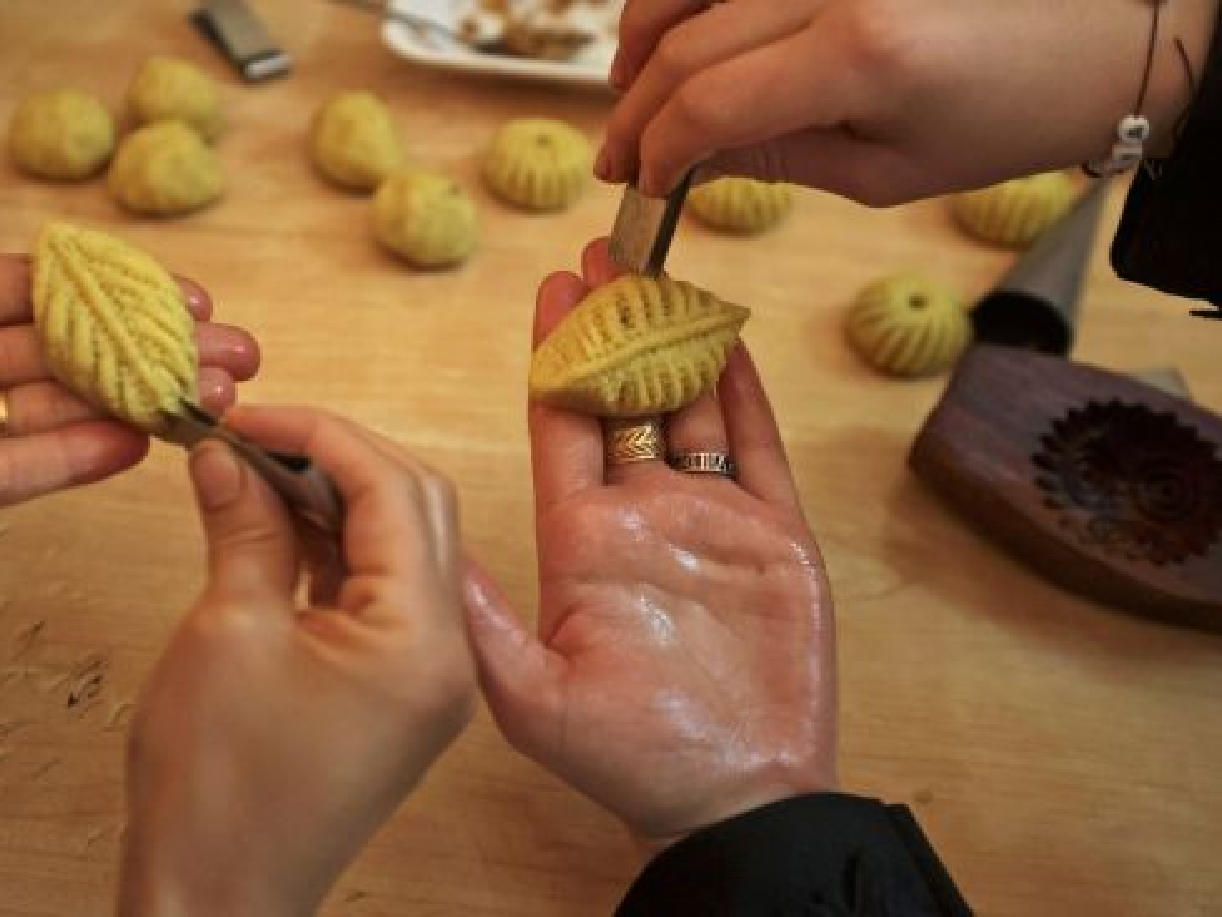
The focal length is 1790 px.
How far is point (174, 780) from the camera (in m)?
0.414
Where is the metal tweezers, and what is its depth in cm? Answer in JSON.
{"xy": [269, 464], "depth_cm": 42.9}
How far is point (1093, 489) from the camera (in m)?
0.597
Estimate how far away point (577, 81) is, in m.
0.747
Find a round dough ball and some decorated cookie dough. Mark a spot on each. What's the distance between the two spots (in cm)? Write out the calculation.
Round dough ball: at (910, 326), depth ≈ 64.4 cm
Decorated cookie dough: at (637, 349), depth ≈ 51.7 cm
Difference in the image plane ≈ 11.6 cm
Depth difference = 64.4 − 51.7 = 12.7 cm
Straight-line distance = √(difference in the image plane² + depth difference²) = √(11.6² + 12.7²) = 17.2 cm
